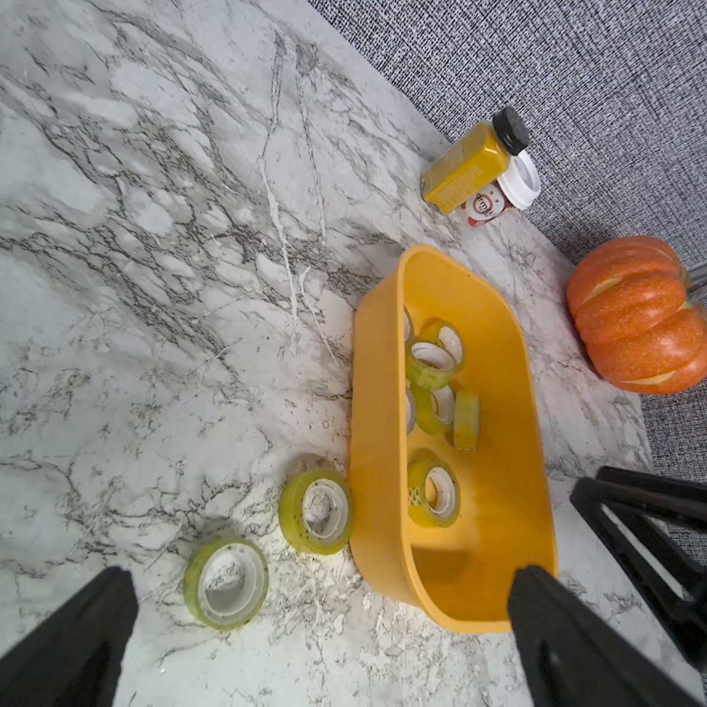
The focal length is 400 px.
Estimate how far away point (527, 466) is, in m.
0.311
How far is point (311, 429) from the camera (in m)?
0.269
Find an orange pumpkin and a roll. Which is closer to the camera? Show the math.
Orange pumpkin: pixel (654, 342), depth ≈ 49.5 cm
Roll: pixel (226, 572), depth ≈ 21.2 cm
Compare the depths: 21.2 < 49.5
Closer: roll
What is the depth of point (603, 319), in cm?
52.8
